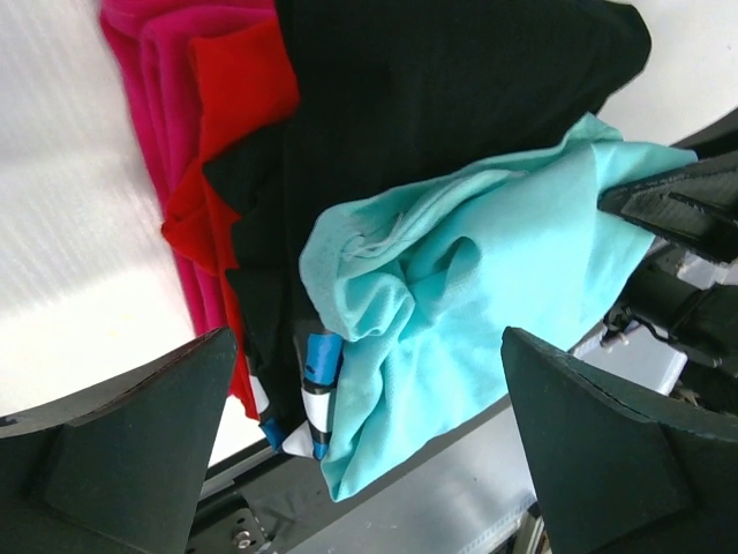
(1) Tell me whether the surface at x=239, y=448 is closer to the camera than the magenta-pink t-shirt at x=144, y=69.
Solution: No
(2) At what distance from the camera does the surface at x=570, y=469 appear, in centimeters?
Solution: About 9.9 cm
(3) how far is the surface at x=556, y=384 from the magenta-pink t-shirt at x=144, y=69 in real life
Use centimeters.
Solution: About 17.2 cm
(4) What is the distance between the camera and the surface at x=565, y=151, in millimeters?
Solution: About 226 mm
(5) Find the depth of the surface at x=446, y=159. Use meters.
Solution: About 0.180 m
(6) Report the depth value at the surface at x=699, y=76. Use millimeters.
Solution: About 411 mm
